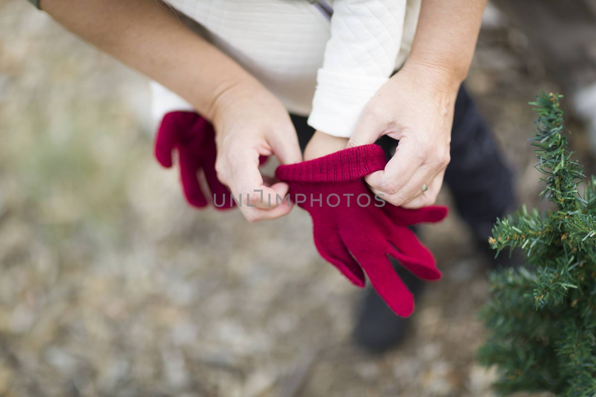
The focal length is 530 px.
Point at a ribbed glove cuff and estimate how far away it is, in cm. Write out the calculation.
Location: (336, 166)
Edges: (275, 175), (384, 157)
Size in the image = √((384 - 275)² + (175 - 157)²) = 110 px
Actual size ≈ 7.9 cm
Distance from the camera = focal length × actual size / size in the image = 530 × 7.9 / 110 = 38.1 cm
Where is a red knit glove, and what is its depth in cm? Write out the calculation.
Location: (361, 222)
Edges: (310, 160), (412, 310)
Size in the image = √((412 - 310)² + (310 - 160)²) = 181 px
Actual size ≈ 13.9 cm
Distance from the camera = focal length × actual size / size in the image = 530 × 13.9 / 181 = 40.7 cm
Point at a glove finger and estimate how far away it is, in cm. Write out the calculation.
Location: (379, 268)
Edges: (348, 229), (409, 315)
Size in the image = √((409 - 348)² + (315 - 229)²) = 105 px
Actual size ≈ 8.1 cm
Distance from the camera = focal length × actual size / size in the image = 530 × 8.1 / 105 = 40.9 cm
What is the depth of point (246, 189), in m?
0.40
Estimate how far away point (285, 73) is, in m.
0.45
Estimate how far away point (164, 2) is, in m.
0.42
